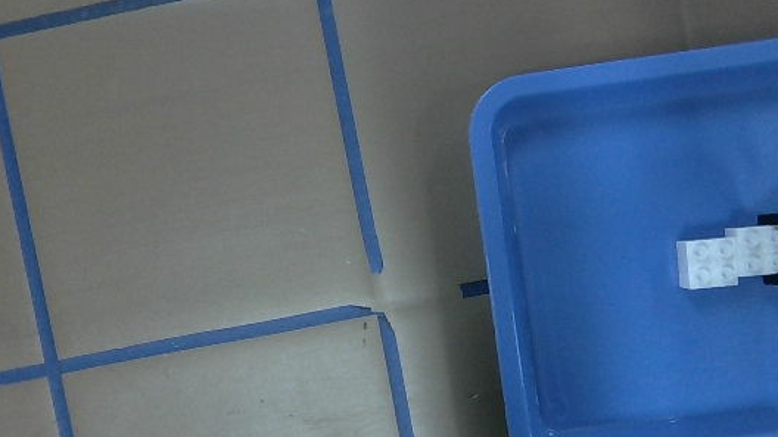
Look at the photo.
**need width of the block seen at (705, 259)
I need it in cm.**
3.6 cm

